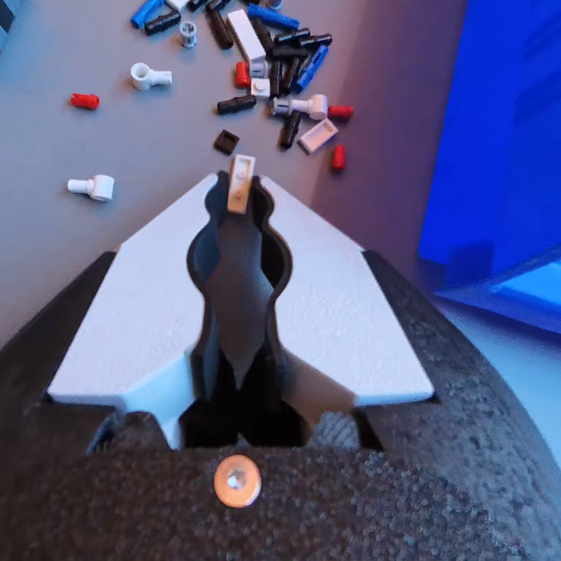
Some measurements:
Who's closer to the camera, the spot at pixel (136,400) or the spot at pixel (560,268)?
Options: the spot at pixel (136,400) | the spot at pixel (560,268)
-> the spot at pixel (136,400)
How far is the spot at pixel (387,218) from where the picture was taken?
Options: 8.9 centimetres | 16.4 centimetres
-> 16.4 centimetres
farther from camera: the spot at pixel (371,70) or the spot at pixel (88,68)?
Options: the spot at pixel (88,68) | the spot at pixel (371,70)
-> the spot at pixel (371,70)
Which has the larger depth value, the spot at pixel (115,382) or the spot at pixel (480,301)?
Options: the spot at pixel (480,301) | the spot at pixel (115,382)
-> the spot at pixel (480,301)
